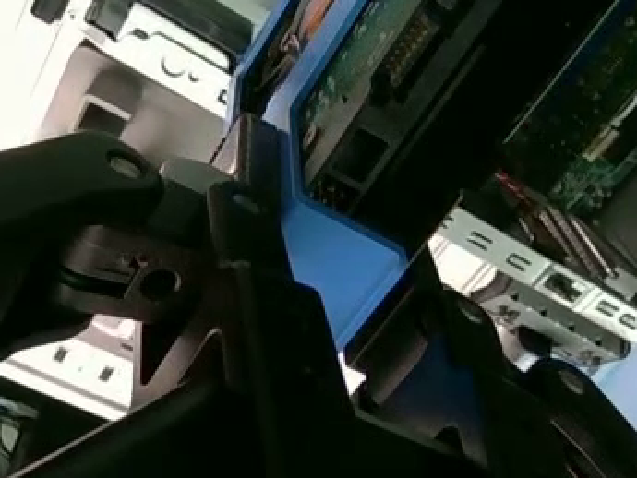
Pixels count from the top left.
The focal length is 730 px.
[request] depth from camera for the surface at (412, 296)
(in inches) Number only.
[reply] 5.3
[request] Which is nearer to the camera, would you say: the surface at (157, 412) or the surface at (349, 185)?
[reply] surface at (157, 412)
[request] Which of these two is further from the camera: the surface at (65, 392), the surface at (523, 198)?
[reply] surface at (65, 392)
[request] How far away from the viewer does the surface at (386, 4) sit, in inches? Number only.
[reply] 5.6
